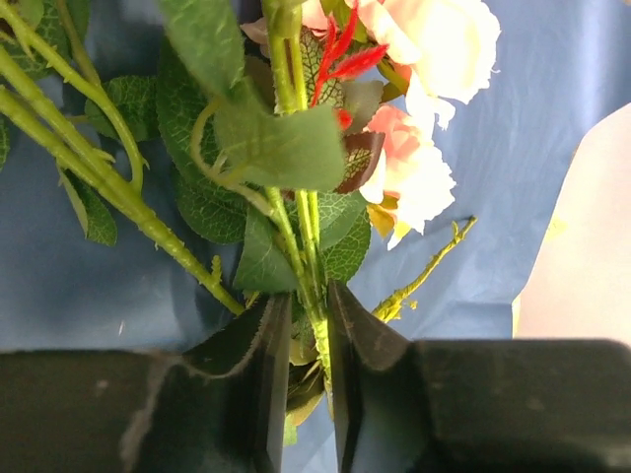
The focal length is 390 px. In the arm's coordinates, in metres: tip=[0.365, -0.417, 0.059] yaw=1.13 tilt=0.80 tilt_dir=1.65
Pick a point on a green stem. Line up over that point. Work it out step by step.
Green stem: pixel (97, 172)
Where the gripper would land: (251, 247)
Gap right in the image ~ -0.056 m
Gap up in the image ~ 0.052 m
Image right, in the arm's axes = (cos(yaw), sin(yaw)) = (cos(1.13), sin(1.13)) = (0.427, 0.904)
Image up, in the arm's axes = (-sin(yaw), cos(yaw)) = (-0.904, 0.427)
Move = gap right * image right + gap up * image up = -0.056 * (0.427, 0.904) + 0.052 * (-0.904, 0.427) = (-0.071, -0.028) m
Goal = tip + move = (0.365, -0.417) + (-0.071, -0.028) = (0.294, -0.445) m
Length of the move = sqrt((-0.071)**2 + (-0.028)**2) = 0.076 m
Lined up already (within 0.02 m)? 0.076 >= 0.02, so no
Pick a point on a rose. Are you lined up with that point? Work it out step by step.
Rose: pixel (408, 187)
Where the gripper would land: (251, 247)
Gap right in the image ~ 0.038 m
Gap up in the image ~ 0.034 m
Image right, in the arm's axes = (cos(yaw), sin(yaw)) = (cos(1.13), sin(1.13)) = (0.427, 0.904)
Image up, in the arm's axes = (-sin(yaw), cos(yaw)) = (-0.904, 0.427)
Move = gap right * image right + gap up * image up = 0.038 * (0.427, 0.904) + 0.034 * (-0.904, 0.427) = (-0.015, 0.049) m
Goal = tip + move = (0.365, -0.417) + (-0.015, 0.049) = (0.350, -0.368) m
Length of the move = sqrt((-0.015)**2 + 0.049**2) = 0.051 m
Lined up (within 0.02 m)? 0.051 >= 0.02, so no
